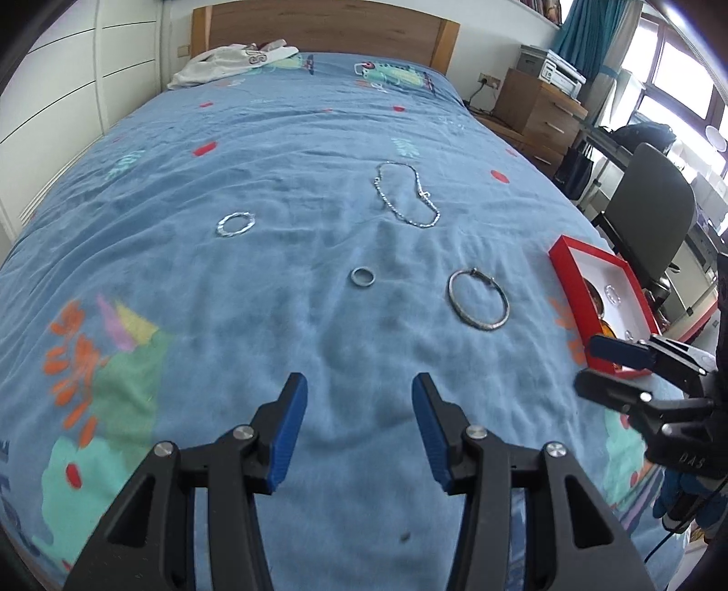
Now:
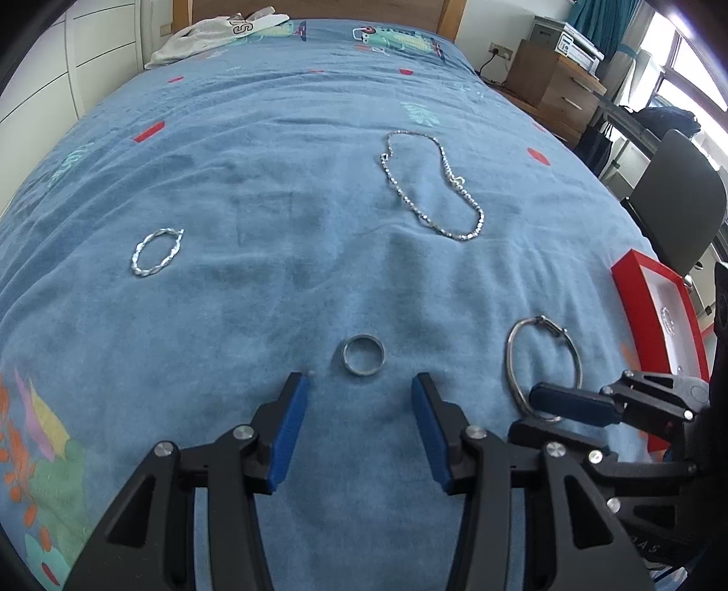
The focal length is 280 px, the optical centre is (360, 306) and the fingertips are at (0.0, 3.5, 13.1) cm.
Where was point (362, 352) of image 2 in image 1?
[361, 275]
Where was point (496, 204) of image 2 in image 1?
[450, 208]
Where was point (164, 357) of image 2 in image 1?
[248, 275]
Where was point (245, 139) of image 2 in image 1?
[285, 163]
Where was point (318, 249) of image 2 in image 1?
[338, 227]
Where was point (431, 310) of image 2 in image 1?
[400, 258]
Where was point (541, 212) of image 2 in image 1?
[488, 214]
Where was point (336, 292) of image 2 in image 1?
[348, 247]
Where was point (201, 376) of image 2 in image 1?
[274, 283]
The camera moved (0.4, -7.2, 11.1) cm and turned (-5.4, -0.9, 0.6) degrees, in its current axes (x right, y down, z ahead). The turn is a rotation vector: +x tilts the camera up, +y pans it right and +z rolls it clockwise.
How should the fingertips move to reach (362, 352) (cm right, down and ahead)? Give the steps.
Same point in image 1: (361, 275)
Lens distortion: small
Without the rotation = (361, 275) rotated by (5.4, 0.9, -0.6) degrees = (365, 248)
Shift in y = 248 - 352 = -104 px
Pixels from centre = 248 - 306 = -58 px
Depth = (focal length * move down - pixels from centre * move ahead) / shift = (280 * (-7.2) - (-58) * 11.1) / (-104) = (-2016 - (-643.8)) / (-104) = -1372.2 / (-104) = 13.2 cm
Right of the camera = (x - centre x) * depth / focal length = (362 - 360) * 13.2 / 280 = 0.1 cm
Down from the camera = (y - centre y) * depth / focal length = (352 - 306) * 13.2 / 280 = 2.2 cm
From the fingertips = (right, down, depth) - fingertips = (0.1, 2.2, 13.2) - (0.0, 3.5, 13.1) = (0.1, -1.3, 0.1) cm
Between the fingers? maybe
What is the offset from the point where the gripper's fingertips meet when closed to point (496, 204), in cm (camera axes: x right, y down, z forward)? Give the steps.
Same point in image 1: (450, 208)
Lens distortion: too large to triangulate
Estimated depth ≈ 20.8 cm
Right of the camera ≈ 11.6 cm
Down from the camera ≈ -8.7 cm
From the fingertips = (right, down, depth) - fingertips = (11.6, -8.7, 20.8) - (0.0, 3.5, 13.1) = (11.6, -12.2, 7.7) cm
Between the fingers? no
